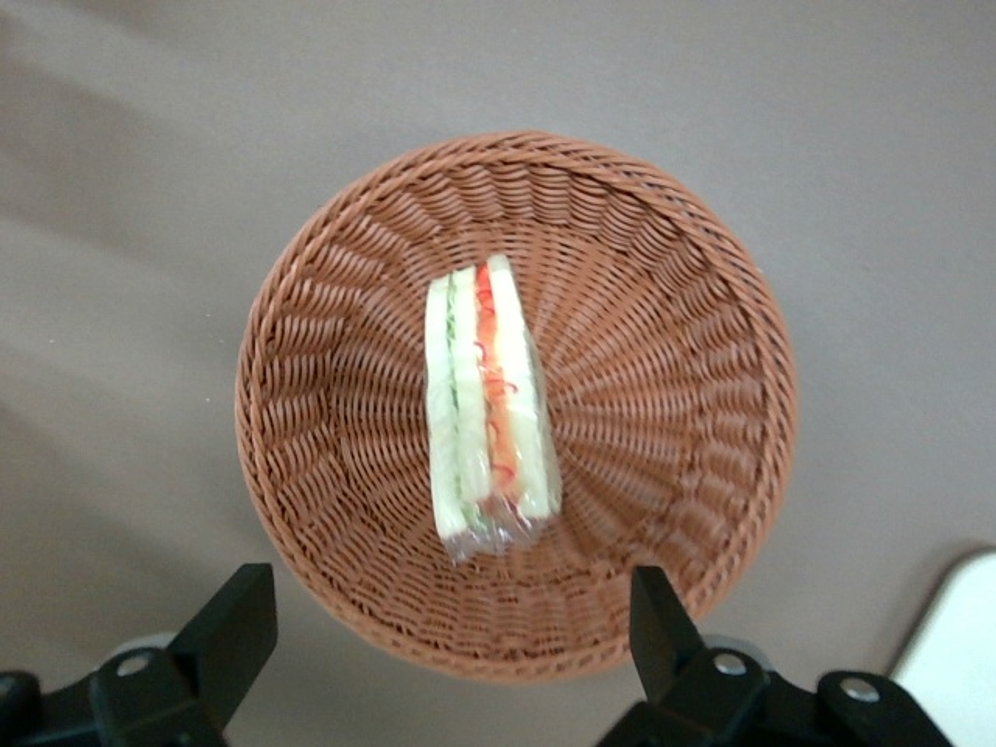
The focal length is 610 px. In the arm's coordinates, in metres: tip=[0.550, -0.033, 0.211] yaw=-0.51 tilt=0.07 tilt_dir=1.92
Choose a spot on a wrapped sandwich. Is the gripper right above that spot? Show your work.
Wrapped sandwich: at (486, 408)
Going straight down, the gripper lands at: (481, 487)
Offset right in the picture ≈ 0.001 m
Offset up in the picture ≈ 0.029 m
Picture right, in the arm's axes = (cos(yaw), sin(yaw)) = (cos(-0.51), sin(-0.51)) = (0.873, -0.488)
Picture up, in the arm's axes = (-sin(yaw), cos(yaw)) = (0.488, 0.873)
Move = offset right * picture right + offset up * picture up = 0.001 * (0.873, -0.488) + 0.029 * (0.488, 0.873) = (0.015, 0.025) m
Goal = tip + move = (0.550, -0.033) + (0.015, 0.025) = (0.565, -0.008) m
Length of the move = sqrt(0.015^2 + 0.025^2) = 0.029 m
Lined up (within 0.02 m)? 0.029 >= 0.02, so no
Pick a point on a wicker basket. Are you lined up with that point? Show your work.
Wicker basket: at (685, 312)
Going straight down, the gripper lands at: (481, 487)
Offset right in the picture ≈ 0.106 m
Offset up in the picture ≈ 0.068 m
Picture right, in the arm's axes = (cos(yaw), sin(yaw)) = (cos(-0.51), sin(-0.51)) = (0.873, -0.488)
Picture up, in the arm's axes = (-sin(yaw), cos(yaw)) = (0.488, 0.873)
Move = offset right * picture right + offset up * picture up = 0.106 * (0.873, -0.488) + 0.068 * (0.488, 0.873) = (0.126, 0.008) m
Goal = tip + move = (0.550, -0.033) + (0.126, 0.008) = (0.676, -0.025) m
Length of the move = sqrt(0.126^2 + 0.008^2) = 0.126 m
Lined up (within 0.02 m)? 0.126 >= 0.02, so no
